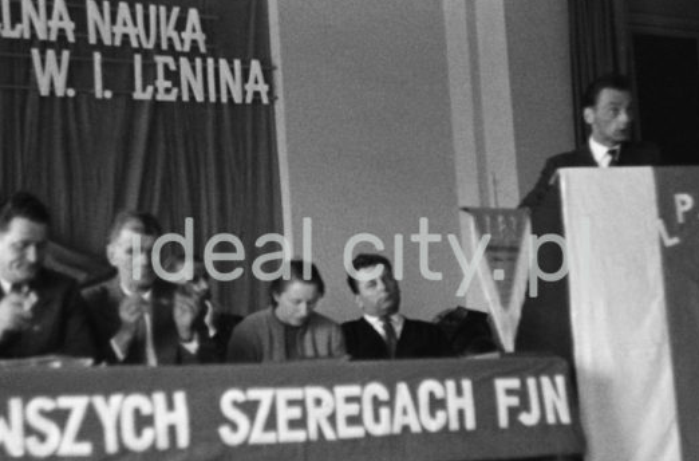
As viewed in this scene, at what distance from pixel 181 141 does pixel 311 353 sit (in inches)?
90.9

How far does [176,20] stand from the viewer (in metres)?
6.73

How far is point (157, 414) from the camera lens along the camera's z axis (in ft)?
11.0

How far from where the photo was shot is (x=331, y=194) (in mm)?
7060

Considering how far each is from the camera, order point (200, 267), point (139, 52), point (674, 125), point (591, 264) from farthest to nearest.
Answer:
point (674, 125)
point (139, 52)
point (200, 267)
point (591, 264)

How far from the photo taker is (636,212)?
161 inches

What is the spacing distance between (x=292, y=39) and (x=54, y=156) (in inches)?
55.4

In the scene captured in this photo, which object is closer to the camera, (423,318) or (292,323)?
(292,323)

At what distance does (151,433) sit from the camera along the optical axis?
10.9 ft

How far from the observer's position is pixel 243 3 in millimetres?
6956

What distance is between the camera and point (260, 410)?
3.47 metres

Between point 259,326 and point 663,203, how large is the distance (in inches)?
54.7

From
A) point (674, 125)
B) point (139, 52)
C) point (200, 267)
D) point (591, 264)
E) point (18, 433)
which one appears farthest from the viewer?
point (674, 125)

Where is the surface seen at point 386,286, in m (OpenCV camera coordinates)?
(0.13, 0.20, 5.17)

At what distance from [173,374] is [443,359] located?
0.76 metres

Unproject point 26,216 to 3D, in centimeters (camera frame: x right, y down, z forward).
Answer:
(-81, -4, 356)

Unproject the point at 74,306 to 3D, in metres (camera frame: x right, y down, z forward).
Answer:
(-0.72, 0.20, 3.74)

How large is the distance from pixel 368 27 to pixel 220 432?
13.9 feet

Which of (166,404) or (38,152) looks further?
(38,152)

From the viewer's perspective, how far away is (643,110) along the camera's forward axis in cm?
774

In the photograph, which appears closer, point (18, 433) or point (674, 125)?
point (18, 433)

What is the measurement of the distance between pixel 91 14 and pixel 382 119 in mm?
1604

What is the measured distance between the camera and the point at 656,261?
407cm
